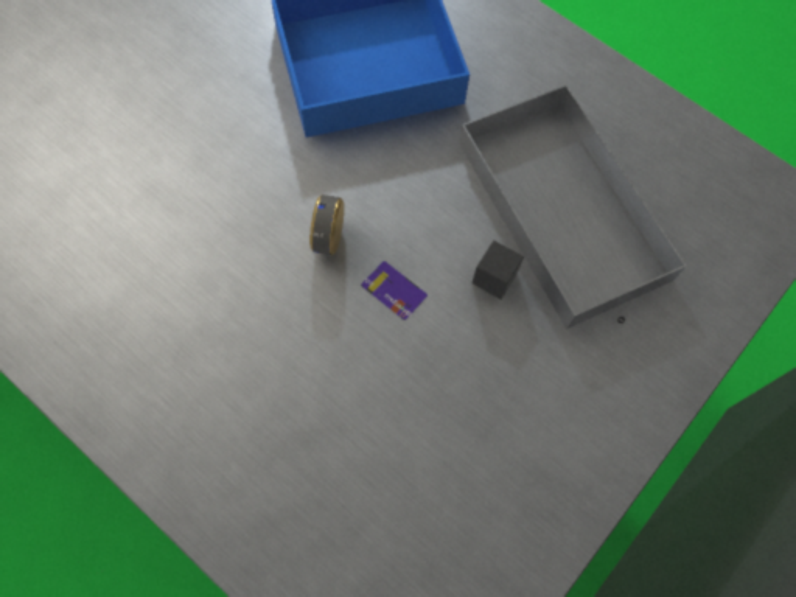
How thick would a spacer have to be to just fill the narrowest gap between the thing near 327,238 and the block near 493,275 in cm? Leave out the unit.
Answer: 20
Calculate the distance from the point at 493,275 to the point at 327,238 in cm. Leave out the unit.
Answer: 24
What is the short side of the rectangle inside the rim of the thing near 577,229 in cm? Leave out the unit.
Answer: 18
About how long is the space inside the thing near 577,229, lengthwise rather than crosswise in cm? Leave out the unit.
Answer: 34
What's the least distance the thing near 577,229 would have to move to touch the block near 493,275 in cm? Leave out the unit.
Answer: 2
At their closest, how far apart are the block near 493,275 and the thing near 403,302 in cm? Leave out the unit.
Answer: 7
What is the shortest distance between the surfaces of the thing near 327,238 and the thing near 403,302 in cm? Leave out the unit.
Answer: 6
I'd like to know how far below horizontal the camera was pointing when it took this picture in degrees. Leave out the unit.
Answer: 67
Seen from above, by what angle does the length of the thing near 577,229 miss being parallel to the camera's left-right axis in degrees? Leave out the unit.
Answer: 65
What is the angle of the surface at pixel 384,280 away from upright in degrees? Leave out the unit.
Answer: 90
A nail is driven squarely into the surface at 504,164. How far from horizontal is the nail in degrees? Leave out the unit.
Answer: 90
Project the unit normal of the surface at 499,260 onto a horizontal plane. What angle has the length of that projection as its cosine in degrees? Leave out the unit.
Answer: 90
